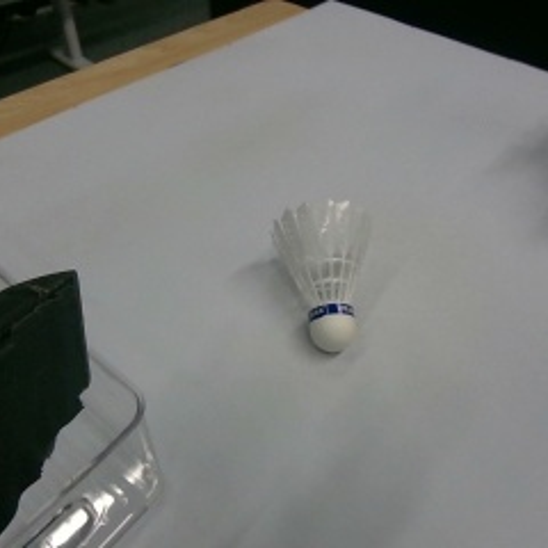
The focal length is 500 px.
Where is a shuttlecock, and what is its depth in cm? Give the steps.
Position in the image: (325, 275)
Opposite edges: (308, 330), (325, 201)
Apparent size = √((325 − 308)² + (330 − 201)²) = 130 px
Actual size ≈ 7.4 cm
Distance = focal length × actual size / apparent size = 500 × 7.4 / 130 = 28.5 cm
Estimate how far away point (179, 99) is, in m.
0.468
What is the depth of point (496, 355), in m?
0.291
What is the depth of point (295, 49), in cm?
55.9
